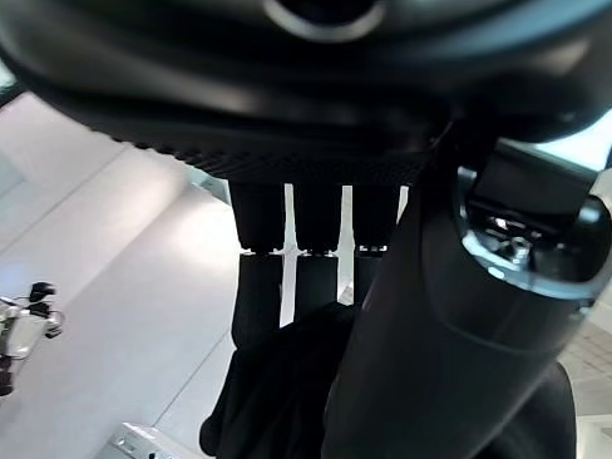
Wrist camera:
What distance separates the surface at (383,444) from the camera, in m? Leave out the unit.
0.070
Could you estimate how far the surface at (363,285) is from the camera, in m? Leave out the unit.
0.137
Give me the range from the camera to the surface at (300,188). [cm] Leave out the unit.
13.4
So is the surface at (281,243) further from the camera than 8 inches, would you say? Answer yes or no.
no
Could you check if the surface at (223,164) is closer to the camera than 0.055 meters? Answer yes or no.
no
